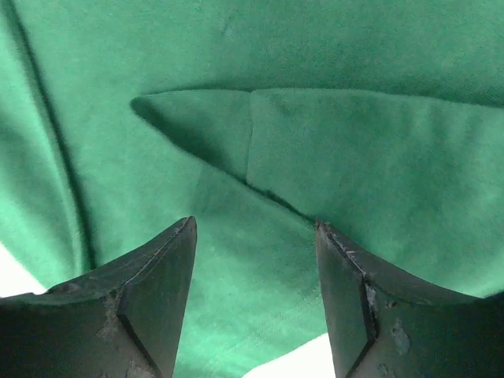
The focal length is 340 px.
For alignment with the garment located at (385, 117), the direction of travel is right.
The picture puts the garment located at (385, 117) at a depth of 13.2 centimeters.
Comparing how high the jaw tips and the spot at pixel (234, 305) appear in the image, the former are higher.
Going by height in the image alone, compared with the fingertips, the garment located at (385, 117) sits higher.
